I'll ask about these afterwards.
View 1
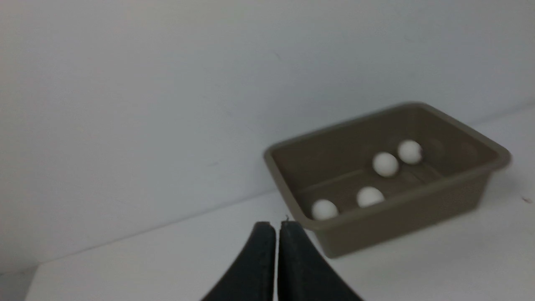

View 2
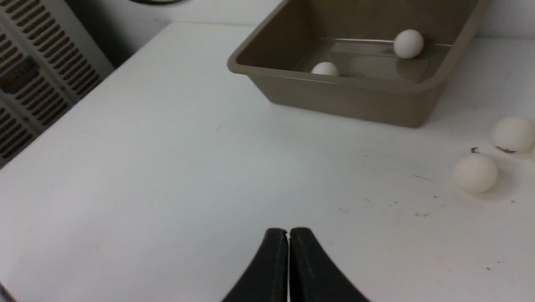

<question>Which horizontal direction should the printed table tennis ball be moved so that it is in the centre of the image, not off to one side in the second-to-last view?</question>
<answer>left</answer>
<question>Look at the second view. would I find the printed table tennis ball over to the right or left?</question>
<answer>right</answer>
